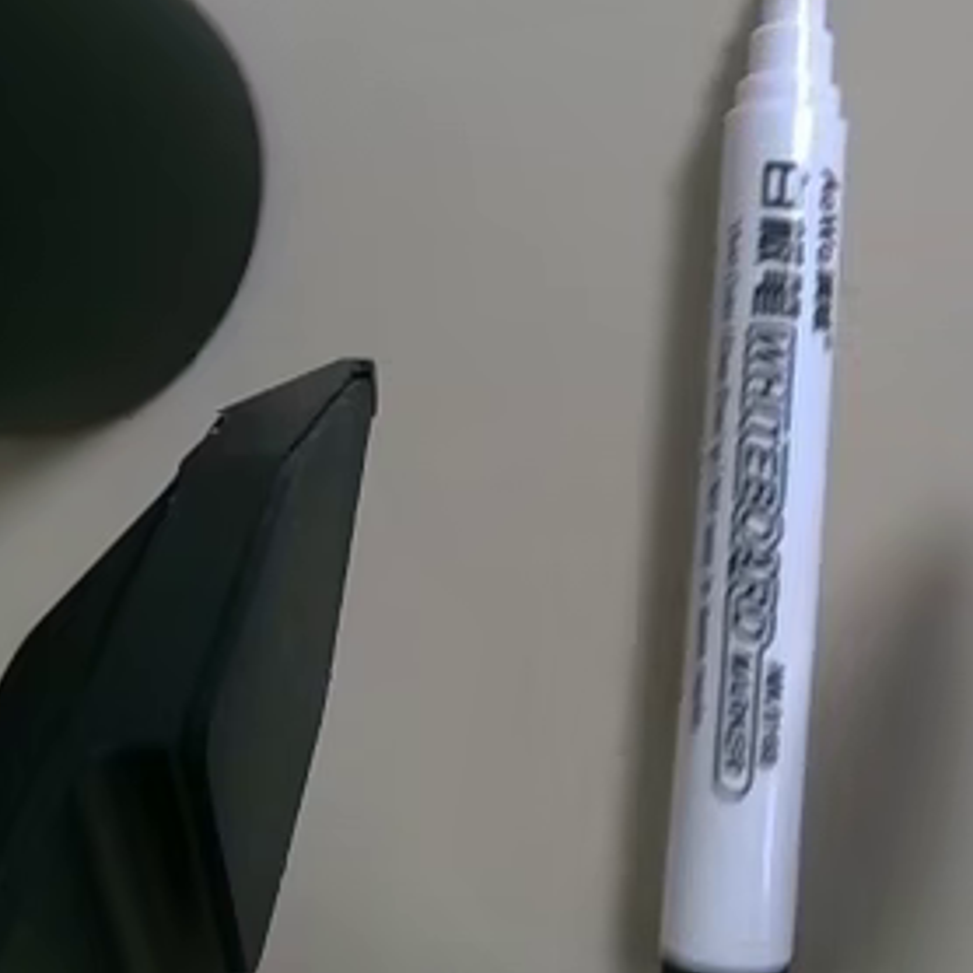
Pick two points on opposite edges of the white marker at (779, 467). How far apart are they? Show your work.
Physical span ≈ 1.4 cm
Edge pixels: (702, 461), (827, 471)
Span in pixels = √((827 − 702)² + (471 − 461)²) = 125 px
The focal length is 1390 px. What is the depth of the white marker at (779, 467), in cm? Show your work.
Distance = focal length × physical span / span in pixels = 1390 × 1.4 / 125 = 15.6 cm
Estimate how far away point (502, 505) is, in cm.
16.1
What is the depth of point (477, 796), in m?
0.158
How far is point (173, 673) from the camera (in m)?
0.081
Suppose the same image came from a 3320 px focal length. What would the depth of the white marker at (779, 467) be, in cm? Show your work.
Distance = focal length × physical span / span in pixels = 3320 × 1.4 / 125 = 37.2 cm
